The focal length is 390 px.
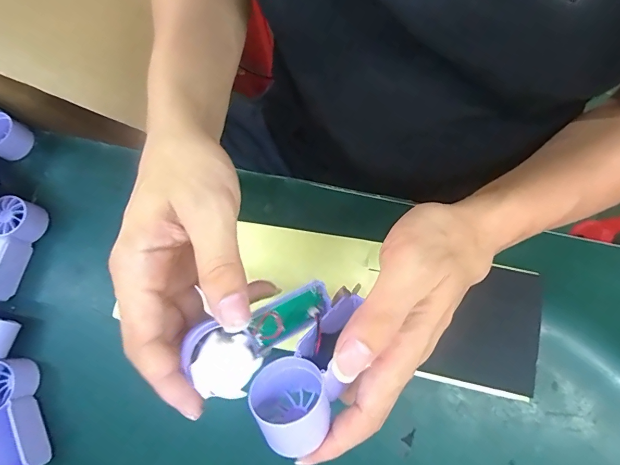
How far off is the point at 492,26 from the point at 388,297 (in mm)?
192

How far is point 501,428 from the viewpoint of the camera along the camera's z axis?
0.325m

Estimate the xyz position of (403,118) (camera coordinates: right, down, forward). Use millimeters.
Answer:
(84, -103, 342)

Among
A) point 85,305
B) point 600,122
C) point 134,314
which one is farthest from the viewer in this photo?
point 85,305

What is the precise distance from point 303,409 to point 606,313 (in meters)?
0.286

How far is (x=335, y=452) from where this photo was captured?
20.7 cm

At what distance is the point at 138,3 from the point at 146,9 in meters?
0.010

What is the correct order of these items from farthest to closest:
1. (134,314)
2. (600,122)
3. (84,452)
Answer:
(84,452) → (600,122) → (134,314)

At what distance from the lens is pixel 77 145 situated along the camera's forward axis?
1.313 feet

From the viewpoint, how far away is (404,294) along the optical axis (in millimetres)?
193

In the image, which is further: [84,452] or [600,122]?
[84,452]

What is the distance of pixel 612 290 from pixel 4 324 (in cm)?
53.0

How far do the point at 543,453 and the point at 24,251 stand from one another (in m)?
0.486

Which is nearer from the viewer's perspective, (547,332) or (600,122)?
(600,122)

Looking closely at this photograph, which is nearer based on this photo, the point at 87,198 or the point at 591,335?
the point at 591,335

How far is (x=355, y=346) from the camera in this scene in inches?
7.62

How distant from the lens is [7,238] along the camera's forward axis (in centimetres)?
34.8

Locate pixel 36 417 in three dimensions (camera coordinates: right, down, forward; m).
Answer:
(-0.230, 0.155, 0.335)

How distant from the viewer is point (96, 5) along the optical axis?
0.411 meters

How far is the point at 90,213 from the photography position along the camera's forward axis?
0.396 meters

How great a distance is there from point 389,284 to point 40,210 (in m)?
0.358

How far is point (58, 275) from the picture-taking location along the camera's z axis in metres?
0.377

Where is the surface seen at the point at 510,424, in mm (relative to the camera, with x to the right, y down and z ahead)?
(165, 157, 325)
